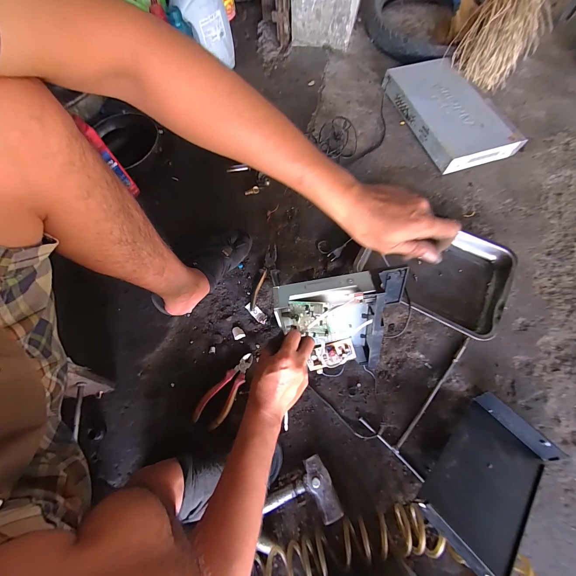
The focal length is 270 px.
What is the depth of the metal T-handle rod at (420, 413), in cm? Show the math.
Opposite edges: (466, 337), (420, 482)
Real span across the view ≈ 33.3 cm
Span in the image = √((466 − 420)² + (482 − 337)²) = 152 px
Depth = focal length × real span ÷ span in the image = 270 × 33.3 ÷ 152 = 59.2 cm
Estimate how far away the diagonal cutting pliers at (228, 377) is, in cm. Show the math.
Opposite edges: (252, 363), (208, 429)
Real span across the view ≈ 17.4 cm
Span in the image = √((252 − 208)² + (429 − 363)²) = 79 px
Depth = focal length × real span ÷ span in the image = 270 × 17.4 ÷ 79 = 59.5 cm
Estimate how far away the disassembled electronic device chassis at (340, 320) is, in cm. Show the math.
Opposite edges: (273, 294), (403, 294)
Real span across the view ≈ 25.2 cm
Span in the image = 403 − 273 = 130 px
Depth = focal length × real span ÷ span in the image = 270 × 25.2 ÷ 130 = 52.3 cm
